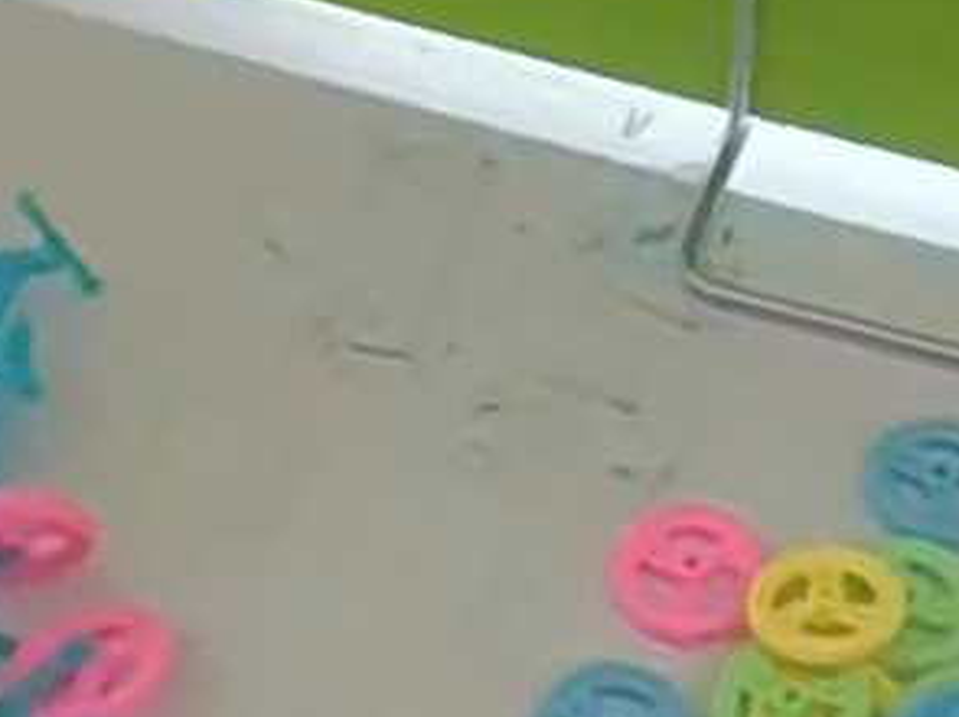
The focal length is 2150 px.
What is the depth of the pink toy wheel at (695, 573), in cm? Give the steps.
Edge pixels: (608, 563), (761, 563)
Real span ≈ 3.0 cm
Apparent span = 761 - 608 = 153 px
Depth = focal length * real span / apparent span = 2150 * 3.0 / 153 = 42.2 cm
